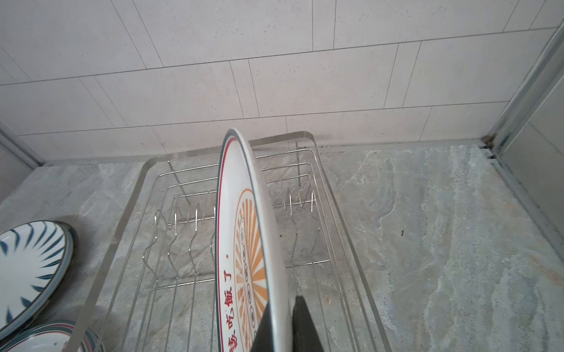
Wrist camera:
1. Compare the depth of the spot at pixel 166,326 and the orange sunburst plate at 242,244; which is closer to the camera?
orange sunburst plate at 242,244
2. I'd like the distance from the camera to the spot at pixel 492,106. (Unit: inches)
18.5
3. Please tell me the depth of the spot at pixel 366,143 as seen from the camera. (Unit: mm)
555
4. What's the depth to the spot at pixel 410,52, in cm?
41.4
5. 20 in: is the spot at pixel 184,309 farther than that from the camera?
no
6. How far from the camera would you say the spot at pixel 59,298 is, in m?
0.377
